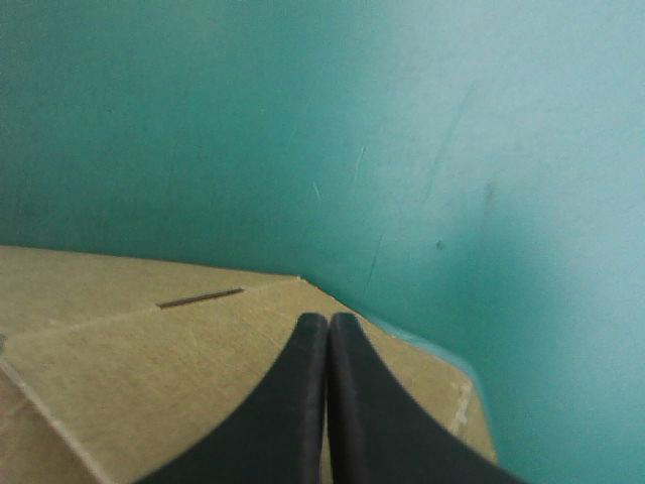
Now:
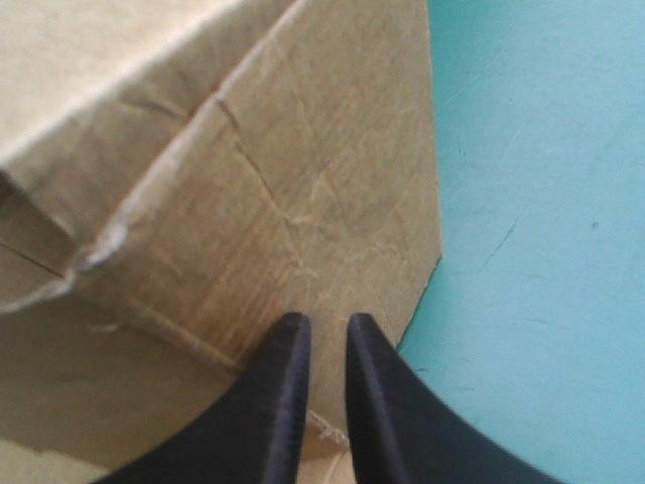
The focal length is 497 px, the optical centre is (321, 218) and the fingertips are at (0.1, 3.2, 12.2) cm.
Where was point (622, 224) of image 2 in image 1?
[460, 239]
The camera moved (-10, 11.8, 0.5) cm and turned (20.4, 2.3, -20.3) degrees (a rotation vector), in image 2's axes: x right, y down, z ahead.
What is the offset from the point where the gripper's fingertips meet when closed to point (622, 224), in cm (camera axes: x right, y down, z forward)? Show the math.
In image 1: (460, 239)
Lens distortion: small
With the camera's turn undone = (460, 239) rotated by (-20.4, -2.3, 20.3) degrees = (401, 472)
Shift in y = 472 - 224 = 248 px
Pixels from centre = 472 - 218 = 254 px
Depth = (focal length * move down - pixels from centre * move ahead) / shift = (497 * 11.8 - 254 * 0.5) / 248 = (5864.6 - 127) / 248 = 5737.6 / 248 = 23.1 cm
Right of the camera ≈ 13.8 cm
Down from the camera ≈ 0.3 cm
From the fingertips = (right, down, depth) - fingertips = (13.8, 0.3, 23.1) - (0.1, 3.2, 12.2) = (13.7, -2.9, 10.9) cm
Between the fingers? no
